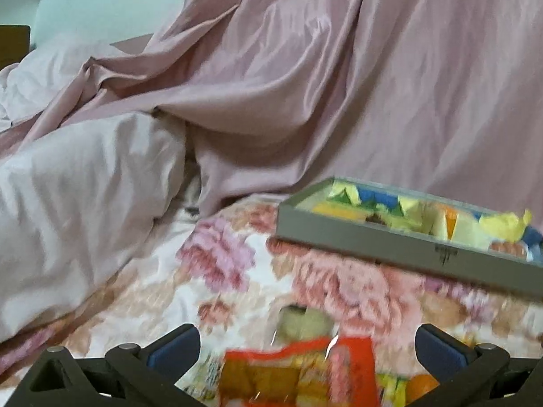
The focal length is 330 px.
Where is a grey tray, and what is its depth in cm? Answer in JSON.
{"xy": [419, 253], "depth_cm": 32.0}
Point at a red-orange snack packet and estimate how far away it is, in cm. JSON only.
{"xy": [299, 378], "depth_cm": 24.7}
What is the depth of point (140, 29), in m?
0.679
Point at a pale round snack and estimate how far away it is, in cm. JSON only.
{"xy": [304, 322], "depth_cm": 31.5}
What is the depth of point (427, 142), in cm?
58.1
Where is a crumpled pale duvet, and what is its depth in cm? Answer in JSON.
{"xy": [36, 206], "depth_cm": 22.3}
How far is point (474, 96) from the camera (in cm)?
51.1
